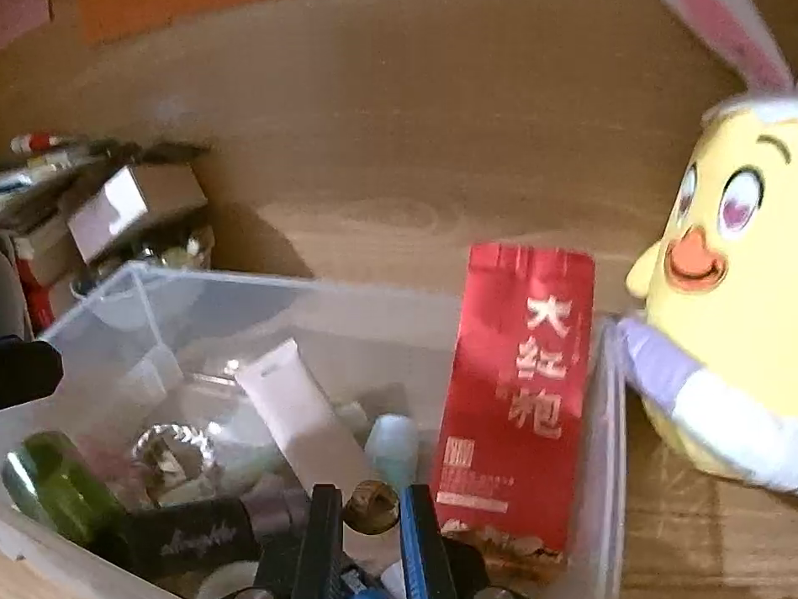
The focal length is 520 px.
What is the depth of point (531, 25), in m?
0.23
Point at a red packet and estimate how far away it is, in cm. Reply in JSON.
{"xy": [506, 463], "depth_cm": 18.5}
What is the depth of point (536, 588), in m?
0.18
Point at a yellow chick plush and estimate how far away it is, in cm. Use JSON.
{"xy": [777, 284], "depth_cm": 14.0}
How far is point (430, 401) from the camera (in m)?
0.25
